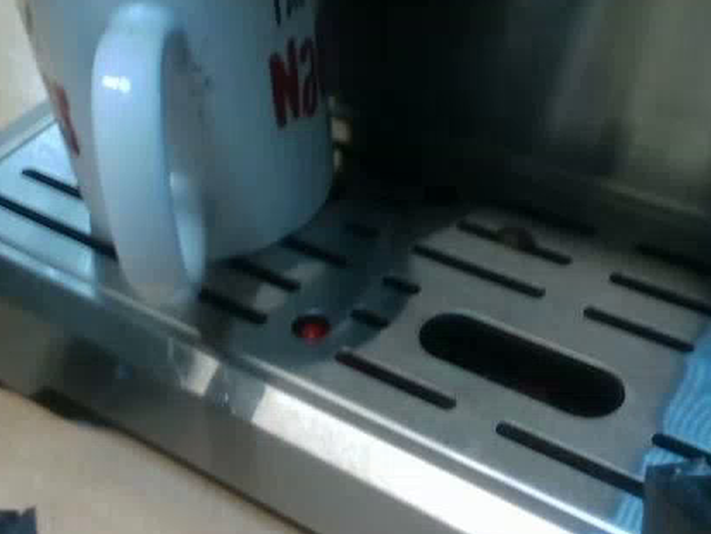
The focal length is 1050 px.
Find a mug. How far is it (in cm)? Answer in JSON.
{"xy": [167, 9], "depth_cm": 25.4}
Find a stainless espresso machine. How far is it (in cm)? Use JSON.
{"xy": [574, 276], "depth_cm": 30.1}
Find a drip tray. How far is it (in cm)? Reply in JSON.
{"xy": [451, 386], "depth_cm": 27.4}
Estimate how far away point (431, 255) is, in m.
0.316
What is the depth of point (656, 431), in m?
0.259
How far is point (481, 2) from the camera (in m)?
0.307
